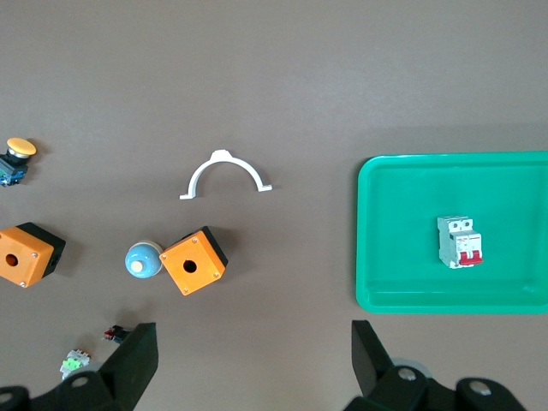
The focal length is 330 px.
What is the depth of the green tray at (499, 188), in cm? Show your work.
True size ≈ 26.3 cm
Edge pixels: (452, 154), (452, 312)
Size in the image = 312 − 154 = 158 px
Distance = focal length × true size ÷ size in the image = 330 × 26.3 ÷ 158 = 54.9 cm
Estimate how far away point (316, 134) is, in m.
0.522
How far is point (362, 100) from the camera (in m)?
0.507
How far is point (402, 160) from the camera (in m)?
0.503
